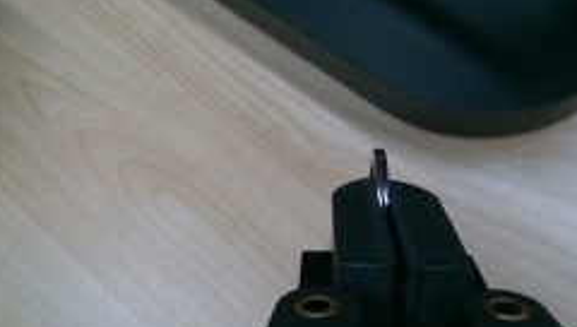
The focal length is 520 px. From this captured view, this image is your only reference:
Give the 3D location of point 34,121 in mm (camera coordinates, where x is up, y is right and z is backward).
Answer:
(20, -124, -272)

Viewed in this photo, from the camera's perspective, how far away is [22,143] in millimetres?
269

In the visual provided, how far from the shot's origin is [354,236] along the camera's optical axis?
0.085 metres

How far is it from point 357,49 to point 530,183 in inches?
3.85

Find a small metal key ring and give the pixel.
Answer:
[381, 176]

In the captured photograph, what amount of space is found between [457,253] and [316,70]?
0.586 ft

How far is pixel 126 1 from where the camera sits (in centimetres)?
28.3

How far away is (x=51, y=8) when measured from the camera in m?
0.292

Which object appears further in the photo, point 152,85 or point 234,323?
point 152,85

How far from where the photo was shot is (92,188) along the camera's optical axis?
0.253 metres

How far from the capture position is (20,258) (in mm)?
250

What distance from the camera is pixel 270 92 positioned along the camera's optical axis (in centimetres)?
24.9

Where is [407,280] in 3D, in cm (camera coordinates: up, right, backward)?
(-1.8, 1.8, -7.7)

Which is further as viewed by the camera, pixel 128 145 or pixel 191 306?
pixel 128 145

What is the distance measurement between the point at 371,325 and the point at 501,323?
0.020m

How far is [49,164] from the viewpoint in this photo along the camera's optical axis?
262 millimetres

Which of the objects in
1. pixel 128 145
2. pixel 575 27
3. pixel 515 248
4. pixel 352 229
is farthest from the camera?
pixel 128 145

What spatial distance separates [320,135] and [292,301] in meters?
0.166
